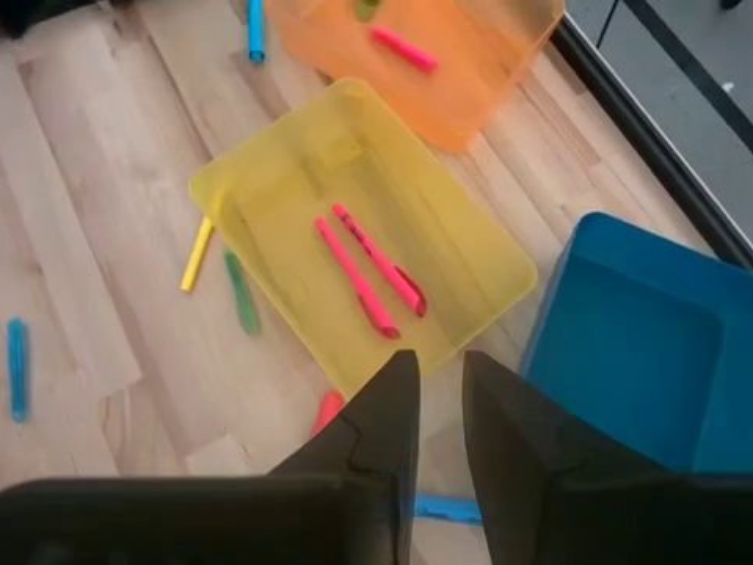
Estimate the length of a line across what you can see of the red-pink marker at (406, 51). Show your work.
Physical size ≈ 8.5 cm
Edge pixels: (370, 29), (435, 68)
Size in the image = sqrt((435 - 370)^2 + (68 - 29)^2) = 76 px
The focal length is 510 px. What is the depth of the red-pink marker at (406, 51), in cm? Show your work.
Distance from the camera = focal length * physical size / size in the image = 510 * 8.5 / 76 = 57.0 cm
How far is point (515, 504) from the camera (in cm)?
7.2
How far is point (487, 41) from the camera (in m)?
0.564
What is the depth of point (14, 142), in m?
0.505
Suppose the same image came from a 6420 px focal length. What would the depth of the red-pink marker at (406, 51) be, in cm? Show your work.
Distance from the camera = focal length * physical size / size in the image = 6420 * 8.5 / 76 = 718.0 cm
